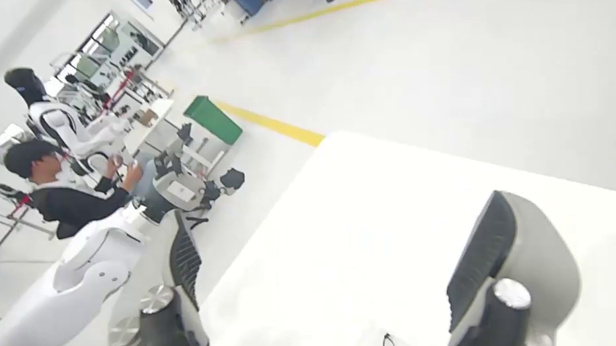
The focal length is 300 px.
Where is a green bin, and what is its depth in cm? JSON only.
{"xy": [212, 121], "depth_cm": 268.8}
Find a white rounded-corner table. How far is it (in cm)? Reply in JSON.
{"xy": [408, 183], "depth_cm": 53.5}
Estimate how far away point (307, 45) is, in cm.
297.7
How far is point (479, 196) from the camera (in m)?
0.44
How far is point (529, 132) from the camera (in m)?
1.15
